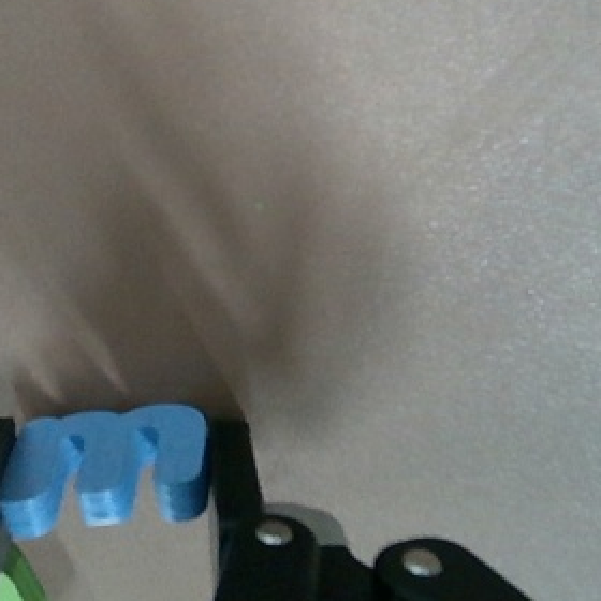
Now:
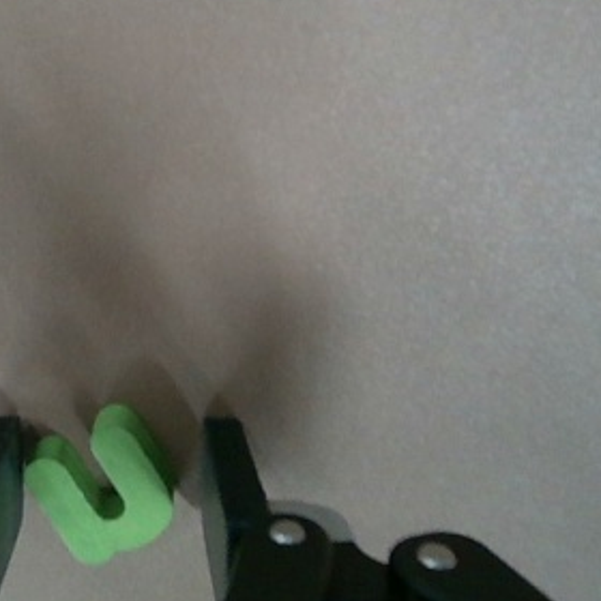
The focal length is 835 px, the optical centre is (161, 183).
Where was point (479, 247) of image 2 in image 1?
[339, 481]
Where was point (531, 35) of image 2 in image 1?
[413, 321]
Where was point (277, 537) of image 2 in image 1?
on the gripper
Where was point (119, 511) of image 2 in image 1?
out of view
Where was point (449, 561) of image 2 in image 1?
on the gripper
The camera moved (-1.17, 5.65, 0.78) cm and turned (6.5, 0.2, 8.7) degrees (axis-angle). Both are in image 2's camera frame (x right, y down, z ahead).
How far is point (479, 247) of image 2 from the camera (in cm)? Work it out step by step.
In image 1: (339, 481)
Lens distortion: small
With the camera's turn undone = (339, 481) rotated by (-6.5, -0.2, -8.7) degrees = (397, 560)
Shift in y = 560 - 247 = 313 px
Pixels from centre = 560 - 183 = 377 px
Depth = (focal length * move down - pixels from centre * move ahead) / shift = (835 * 5.65 - 377 * 0.78) / 313 = (4717.75 - 294.06) / 313 = 4423.69 / 313 = 14.1 cm
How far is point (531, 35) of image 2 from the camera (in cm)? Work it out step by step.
In image 1: (413, 321)
Lens distortion: small
With the camera's turn undone = (413, 321) rotated by (-6.5, -0.2, -8.7) degrees = (441, 379)
Shift in y = 379 - 35 = 344 px
Pixels from centre = 379 - 183 = 196 px
Depth = (focal length * move down - pixels from centre * move ahead) / shift = (835 * 5.65 - 196 * 0.78) / 344 = (4717.75 - 152.88) / 344 = 4564.87 / 344 = 13.3 cm
